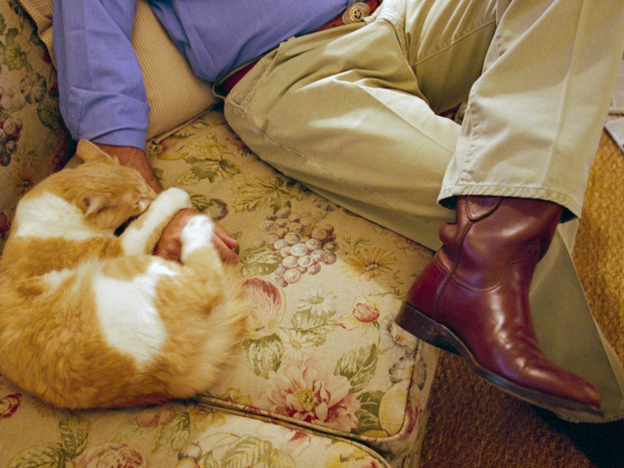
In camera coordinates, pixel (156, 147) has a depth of 0.94 metres.
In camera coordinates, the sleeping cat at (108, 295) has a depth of 0.70 metres.
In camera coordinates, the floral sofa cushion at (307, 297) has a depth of 0.73 metres.
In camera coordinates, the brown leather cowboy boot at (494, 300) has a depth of 0.63 metres.
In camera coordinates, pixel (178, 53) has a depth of 0.90 metres.
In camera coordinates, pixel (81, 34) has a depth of 0.81 metres.
